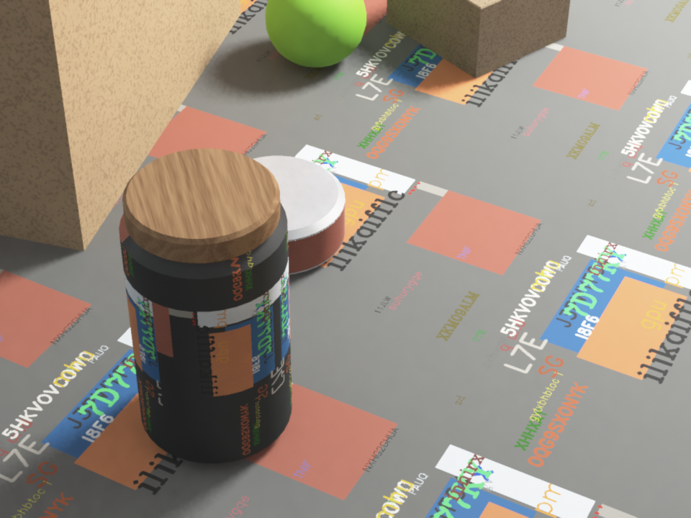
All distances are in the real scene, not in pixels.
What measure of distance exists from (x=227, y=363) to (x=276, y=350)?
3.0 centimetres

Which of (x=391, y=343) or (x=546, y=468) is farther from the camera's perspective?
(x=391, y=343)

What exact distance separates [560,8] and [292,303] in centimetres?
35.5

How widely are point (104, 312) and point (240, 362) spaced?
0.551 ft

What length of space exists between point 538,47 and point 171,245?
19.43 inches

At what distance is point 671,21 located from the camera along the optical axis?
3.690ft

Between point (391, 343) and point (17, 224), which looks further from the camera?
point (17, 224)

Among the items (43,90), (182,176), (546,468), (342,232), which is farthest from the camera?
(342,232)

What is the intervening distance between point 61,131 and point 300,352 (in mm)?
190

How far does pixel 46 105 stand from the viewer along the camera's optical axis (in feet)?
2.761

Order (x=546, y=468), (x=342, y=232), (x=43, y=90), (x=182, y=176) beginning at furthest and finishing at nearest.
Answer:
(x=342, y=232)
(x=43, y=90)
(x=546, y=468)
(x=182, y=176)

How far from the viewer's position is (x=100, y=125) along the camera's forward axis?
896 mm

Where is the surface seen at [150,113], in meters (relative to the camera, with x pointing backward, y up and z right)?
(-0.976, 0.097, -0.131)

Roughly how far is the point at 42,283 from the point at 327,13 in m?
0.290

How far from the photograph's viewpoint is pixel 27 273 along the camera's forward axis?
0.891 metres

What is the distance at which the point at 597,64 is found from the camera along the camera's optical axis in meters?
1.077

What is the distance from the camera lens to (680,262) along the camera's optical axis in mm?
903

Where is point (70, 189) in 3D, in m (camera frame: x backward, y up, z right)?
(-0.878, 0.042, -0.166)

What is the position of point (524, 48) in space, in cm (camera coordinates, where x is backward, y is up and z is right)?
(-107.8, 15.6, 13.2)

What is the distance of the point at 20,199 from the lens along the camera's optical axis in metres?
0.895

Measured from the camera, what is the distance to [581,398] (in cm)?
81.2

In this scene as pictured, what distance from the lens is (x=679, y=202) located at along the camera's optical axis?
3.115ft
